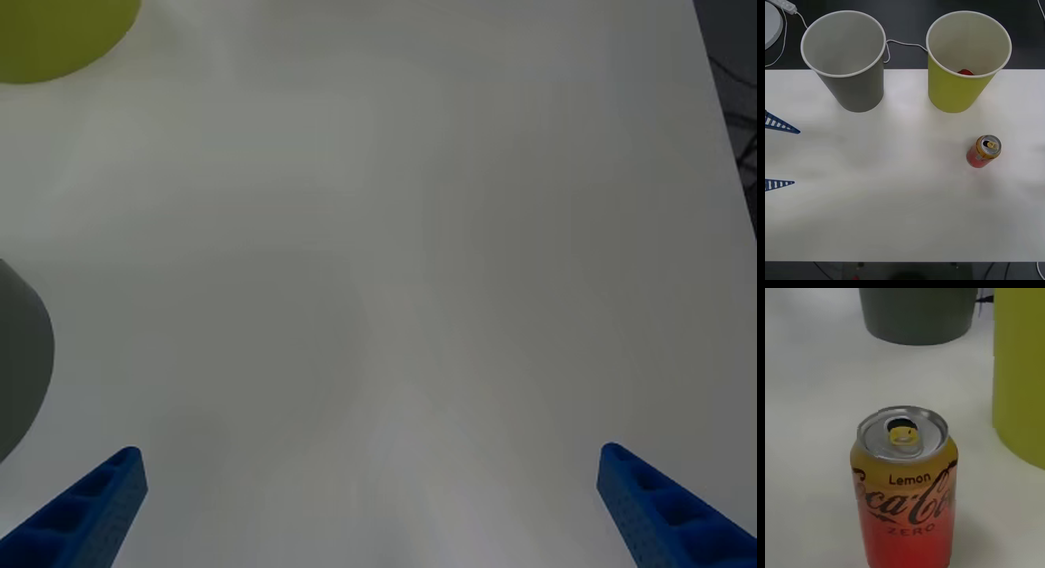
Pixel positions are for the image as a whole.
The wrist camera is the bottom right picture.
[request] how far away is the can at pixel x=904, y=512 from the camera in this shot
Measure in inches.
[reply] 10.2 inches
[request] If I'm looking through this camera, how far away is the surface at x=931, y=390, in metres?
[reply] 0.546 metres
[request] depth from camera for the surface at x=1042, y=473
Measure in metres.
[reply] 0.414 metres
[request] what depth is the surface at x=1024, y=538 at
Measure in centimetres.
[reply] 35.1 centimetres
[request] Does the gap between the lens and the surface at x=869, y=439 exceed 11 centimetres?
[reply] yes
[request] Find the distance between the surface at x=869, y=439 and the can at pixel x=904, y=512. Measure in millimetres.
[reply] 48 millimetres
